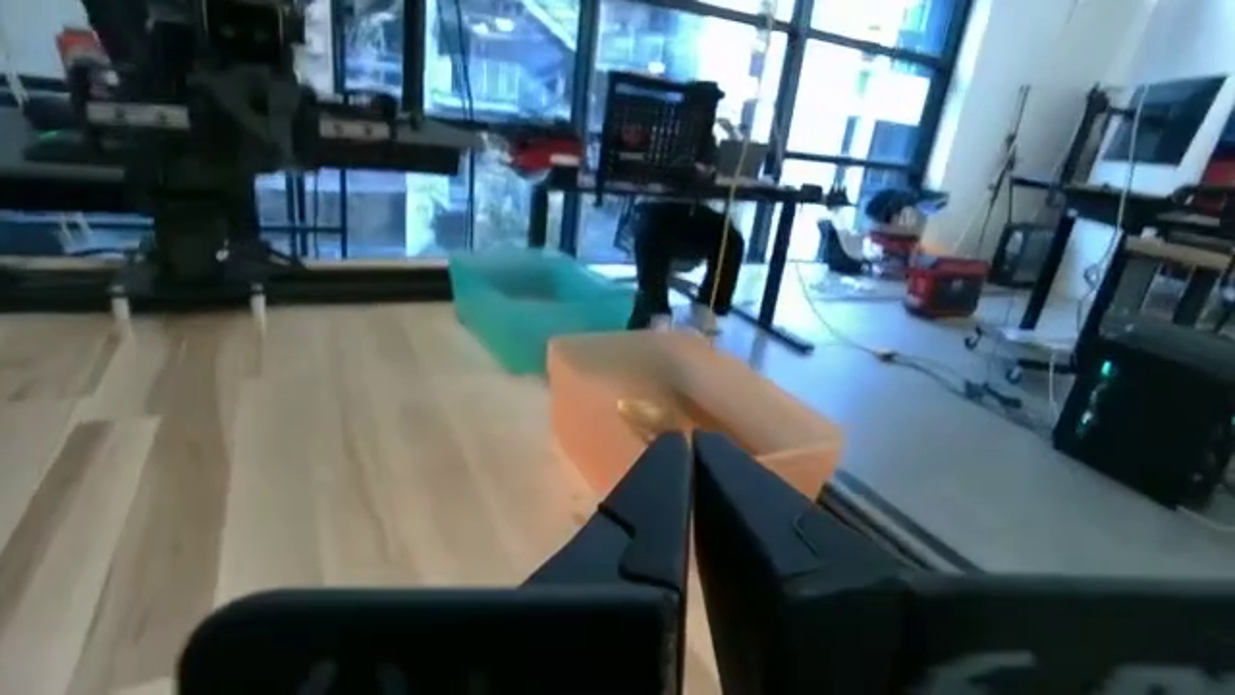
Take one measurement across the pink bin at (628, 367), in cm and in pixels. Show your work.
Physical size ≈ 17.7 cm
Edges: (553, 411), (821, 416)
Apparent size = sqrt((821 - 553)^2 + (416 - 411)^2) = 268 px
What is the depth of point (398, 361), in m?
0.54
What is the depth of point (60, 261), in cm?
63.0
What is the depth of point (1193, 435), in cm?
214.4
